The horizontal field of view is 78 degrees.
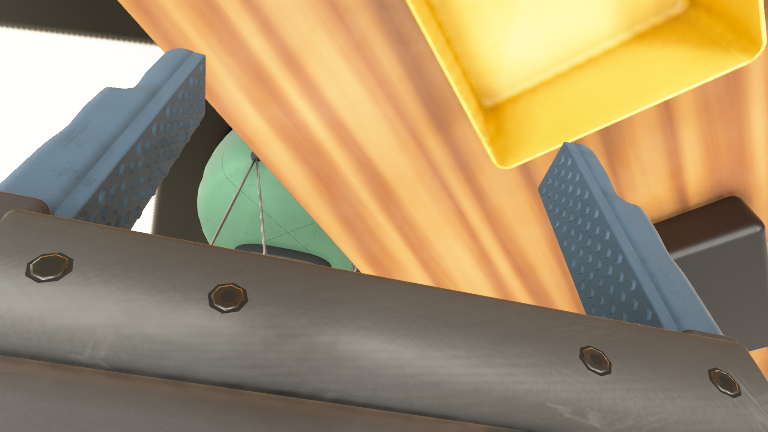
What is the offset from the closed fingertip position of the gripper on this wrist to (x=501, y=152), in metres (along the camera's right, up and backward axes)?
(0.090, 0.021, -0.220)

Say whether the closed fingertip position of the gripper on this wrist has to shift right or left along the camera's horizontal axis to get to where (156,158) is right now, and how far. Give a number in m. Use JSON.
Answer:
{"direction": "left", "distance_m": 0.054}

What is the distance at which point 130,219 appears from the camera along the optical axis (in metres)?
0.103

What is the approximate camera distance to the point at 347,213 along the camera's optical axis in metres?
0.516

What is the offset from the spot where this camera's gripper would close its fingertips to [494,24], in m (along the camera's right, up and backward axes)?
(0.088, 0.126, -0.233)

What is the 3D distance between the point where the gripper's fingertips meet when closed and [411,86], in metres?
0.286

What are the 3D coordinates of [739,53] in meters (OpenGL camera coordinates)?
(0.230, 0.105, -0.309)

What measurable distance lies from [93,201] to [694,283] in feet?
1.840

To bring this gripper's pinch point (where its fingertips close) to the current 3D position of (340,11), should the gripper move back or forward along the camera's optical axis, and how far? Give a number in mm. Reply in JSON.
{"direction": "forward", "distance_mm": 232}

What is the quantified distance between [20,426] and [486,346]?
51 mm

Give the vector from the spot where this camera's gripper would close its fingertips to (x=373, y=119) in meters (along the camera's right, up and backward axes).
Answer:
(-0.011, 0.062, -0.293)

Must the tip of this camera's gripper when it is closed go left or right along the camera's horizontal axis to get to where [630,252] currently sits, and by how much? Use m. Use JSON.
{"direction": "right", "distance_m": 0.057}

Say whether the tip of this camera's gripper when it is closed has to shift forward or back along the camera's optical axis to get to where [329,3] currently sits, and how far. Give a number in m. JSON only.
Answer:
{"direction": "forward", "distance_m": 0.228}

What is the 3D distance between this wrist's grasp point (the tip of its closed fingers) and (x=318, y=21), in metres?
0.276

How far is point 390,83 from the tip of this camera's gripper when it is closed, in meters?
0.285

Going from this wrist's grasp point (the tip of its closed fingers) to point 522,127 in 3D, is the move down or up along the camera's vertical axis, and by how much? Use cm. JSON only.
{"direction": "up", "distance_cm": 4.3}

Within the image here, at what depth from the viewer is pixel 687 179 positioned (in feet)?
1.573

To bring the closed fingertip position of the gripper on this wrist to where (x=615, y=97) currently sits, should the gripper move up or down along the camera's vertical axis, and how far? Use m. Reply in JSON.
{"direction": "up", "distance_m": 0.058}

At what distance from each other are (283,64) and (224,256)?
1.241 ft

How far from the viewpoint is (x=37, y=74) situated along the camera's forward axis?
1.268m
